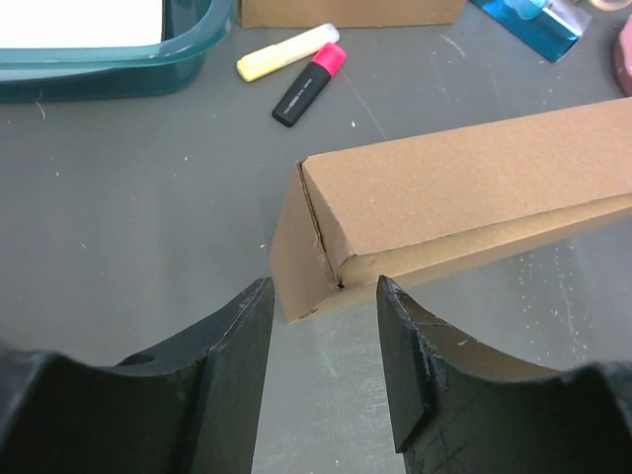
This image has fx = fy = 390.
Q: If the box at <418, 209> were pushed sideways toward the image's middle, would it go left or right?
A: left
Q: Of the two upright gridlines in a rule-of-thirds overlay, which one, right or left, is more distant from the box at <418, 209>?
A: left
